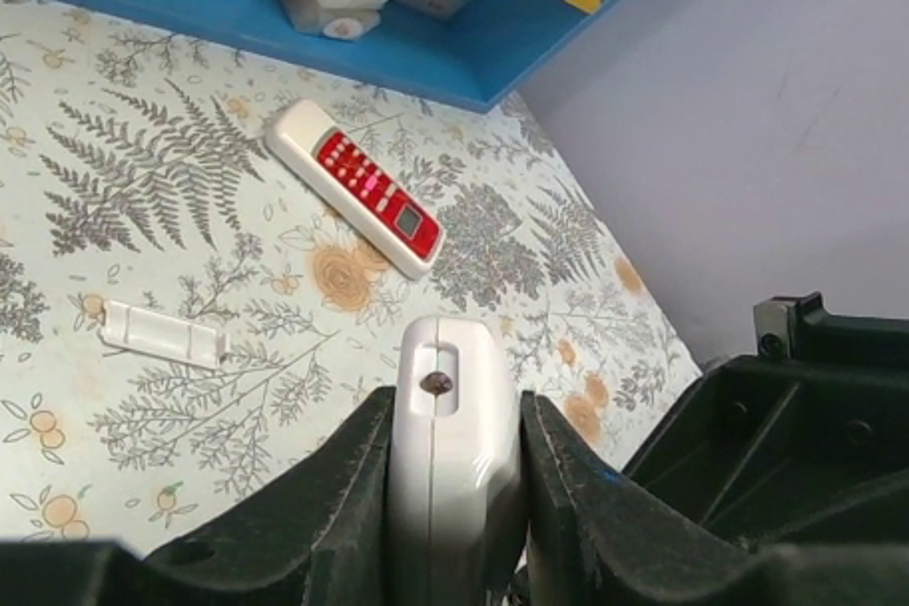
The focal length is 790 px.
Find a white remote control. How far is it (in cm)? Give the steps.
Position in the image: (302, 136)
Edges: (281, 114), (432, 262)
Span in pixels = √((432 − 281)² + (262 − 114)²) = 211 px
Physical span ≈ 13.1 cm
Depth = focal length × physical span ÷ span in pixels = 790 × 13.1 ÷ 211 = 49.0 cm
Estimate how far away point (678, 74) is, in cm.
74.4
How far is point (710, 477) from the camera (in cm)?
17.5
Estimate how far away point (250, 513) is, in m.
0.09
